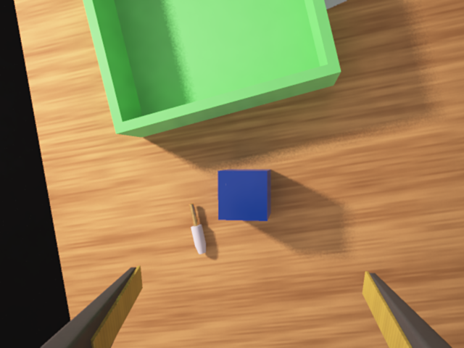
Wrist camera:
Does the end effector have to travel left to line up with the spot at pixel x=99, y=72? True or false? True.
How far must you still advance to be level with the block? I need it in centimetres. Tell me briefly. 9.1 cm in the pointing direction.
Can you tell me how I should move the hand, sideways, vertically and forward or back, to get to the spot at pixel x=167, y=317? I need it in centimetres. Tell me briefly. About 7.2 cm left, 11.2 cm down and 10.5 cm forward.
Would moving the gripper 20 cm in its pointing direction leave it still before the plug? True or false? False.
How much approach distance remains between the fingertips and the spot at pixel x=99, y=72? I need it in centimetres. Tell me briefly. Approx. 16.1 cm.
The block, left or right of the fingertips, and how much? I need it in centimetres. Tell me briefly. Should be 0.6 cm left.
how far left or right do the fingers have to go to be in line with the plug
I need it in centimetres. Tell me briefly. Maybe 4.4 cm left.
